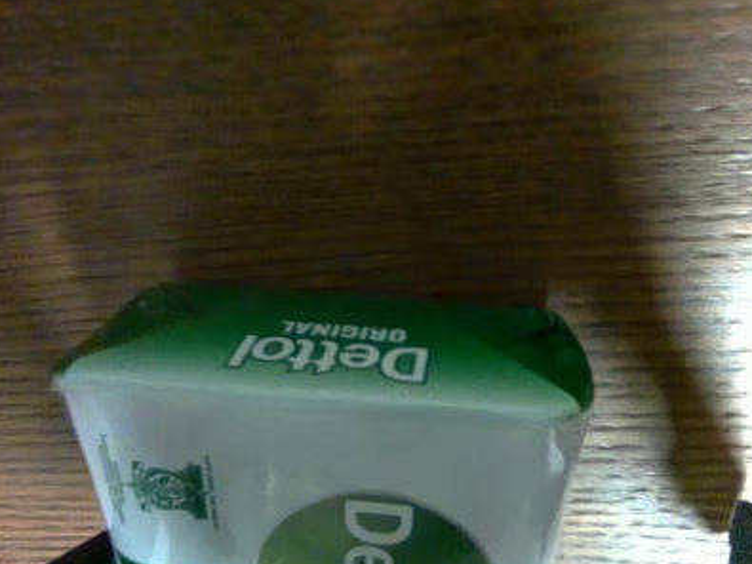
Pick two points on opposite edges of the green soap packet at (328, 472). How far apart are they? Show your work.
Real size ≈ 5.2 cm
Edge pixels: (92, 472), (568, 472)
Size in pixels = 568 − 92 = 476 px
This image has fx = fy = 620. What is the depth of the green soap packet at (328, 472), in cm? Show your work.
Distance = focal length × real size ÷ size in pixels = 620 × 5.2 ÷ 476 = 6.8 cm
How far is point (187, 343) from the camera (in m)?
0.07
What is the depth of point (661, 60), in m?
0.07
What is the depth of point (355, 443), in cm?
6.4
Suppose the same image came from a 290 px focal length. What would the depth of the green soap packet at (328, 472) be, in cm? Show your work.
Distance = focal length × real size ÷ size in pixels = 290 × 5.2 ÷ 476 = 3.2 cm
